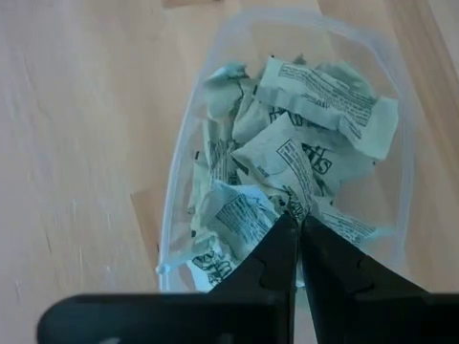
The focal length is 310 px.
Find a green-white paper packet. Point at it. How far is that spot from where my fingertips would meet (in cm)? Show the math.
Where the fingertips would meet: at (299, 229), depth: about 11.0 cm
Green-white paper packet: at (298, 89), depth: about 11.6 cm
Ahead = object depth - fingertip depth = 11.6 - 11.0 = 0.6 cm
Right of the fingertips: about 0.0 cm
Down from the fingertips: about -5.1 cm
Distance = sqrt(ahead^2 + right^2 + down^2) = sqrt(0.6^2 + 0.0^2 + (-5.1)^2) = 5.1 cm
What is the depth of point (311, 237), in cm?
8.7
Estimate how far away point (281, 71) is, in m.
0.117
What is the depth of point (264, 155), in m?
0.119
